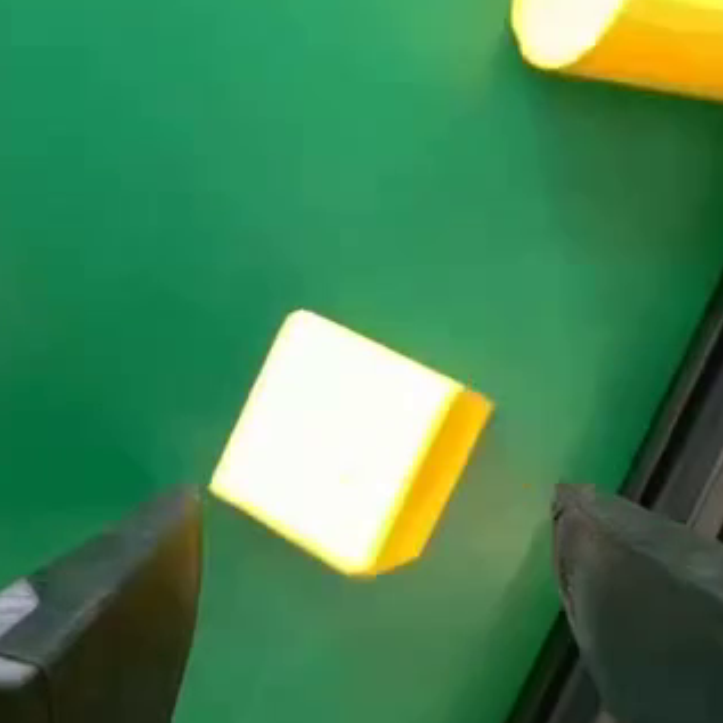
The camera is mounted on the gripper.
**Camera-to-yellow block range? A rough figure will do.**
Around 0.11 meters.

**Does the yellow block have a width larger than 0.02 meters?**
Yes.

